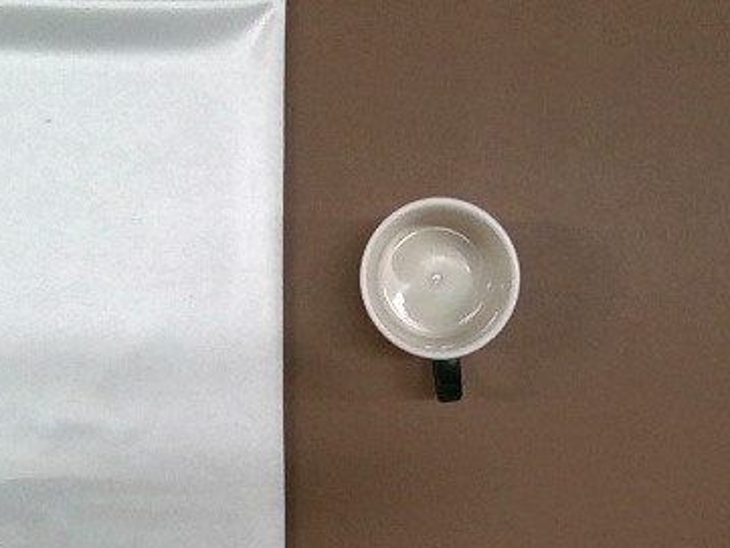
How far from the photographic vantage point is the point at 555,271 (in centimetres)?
54.3

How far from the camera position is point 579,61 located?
0.543 m

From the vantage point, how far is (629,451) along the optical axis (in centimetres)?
53.8

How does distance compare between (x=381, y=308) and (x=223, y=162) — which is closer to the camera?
(x=381, y=308)

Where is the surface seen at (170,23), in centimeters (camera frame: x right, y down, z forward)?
(-12.6, -16.4, 55.5)

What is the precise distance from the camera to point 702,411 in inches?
21.04

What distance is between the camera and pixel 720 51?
0.537 meters

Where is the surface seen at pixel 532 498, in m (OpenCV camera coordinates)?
(0.120, 0.162, 0.542)

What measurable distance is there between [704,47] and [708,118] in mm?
48

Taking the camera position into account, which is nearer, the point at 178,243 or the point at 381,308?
the point at 381,308

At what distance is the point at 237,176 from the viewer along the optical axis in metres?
0.555

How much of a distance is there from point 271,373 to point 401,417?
9.5cm

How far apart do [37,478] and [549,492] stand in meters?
0.360

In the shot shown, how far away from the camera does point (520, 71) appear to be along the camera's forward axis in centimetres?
54.6

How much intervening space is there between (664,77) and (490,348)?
22.4cm

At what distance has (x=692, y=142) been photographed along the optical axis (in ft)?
1.763
